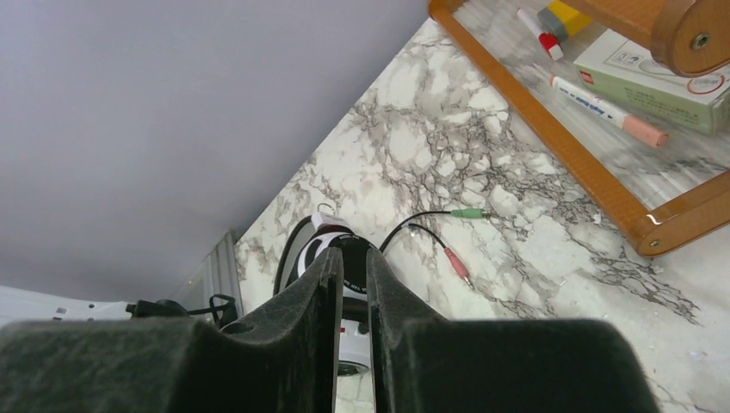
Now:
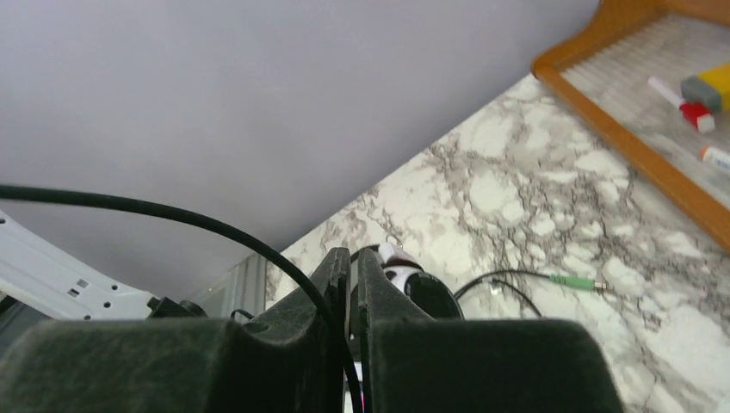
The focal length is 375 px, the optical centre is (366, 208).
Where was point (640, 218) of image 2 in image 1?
[515, 147]
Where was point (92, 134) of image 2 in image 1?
[27, 170]
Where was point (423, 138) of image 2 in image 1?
[349, 98]
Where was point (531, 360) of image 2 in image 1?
on the gripper
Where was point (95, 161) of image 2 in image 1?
[39, 195]
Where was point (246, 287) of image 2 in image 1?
[221, 273]
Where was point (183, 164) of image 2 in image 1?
[127, 177]
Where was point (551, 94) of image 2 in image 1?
[447, 35]
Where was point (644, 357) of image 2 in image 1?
[516, 263]
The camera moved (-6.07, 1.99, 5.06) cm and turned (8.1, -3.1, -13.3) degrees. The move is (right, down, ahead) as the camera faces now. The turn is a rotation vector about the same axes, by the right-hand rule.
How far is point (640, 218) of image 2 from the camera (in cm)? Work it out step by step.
Same point in image 1: (515, 147)
Lens distortion: small
With the camera's turn undone = (515, 147) rotated by (-8.1, 3.1, 13.3) degrees = (542, 238)
Shift in x = 542 − 640 = -98 px
Pixels from centre = 542 − 366 = 176 px
Depth = (focal length × move right − pixels from centre × move ahead) ÷ shift = (375 × (-6.07) − 176 × 5.06) ÷ (-98) = (-2276.25 − 890.56) ÷ (-98) = -3166.81 ÷ (-98) = 32.3 cm
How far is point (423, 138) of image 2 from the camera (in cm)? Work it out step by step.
Same point in image 1: (349, 98)
Lens distortion: small
With the camera's turn undone = (349, 98) rotated by (-8.1, 3.1, 13.3) degrees = (388, 155)
Shift in x = 388 − 423 = -35 px
Pixels from centre = 388 − 366 = 22 px
Depth = (focal length × move right − pixels from centre × move ahead) ÷ shift = (375 × (-6.07) − 22 × 5.06) ÷ (-35) = (-2276.25 − 111.32) ÷ (-35) = -2387.57 ÷ (-35) = 68.2 cm
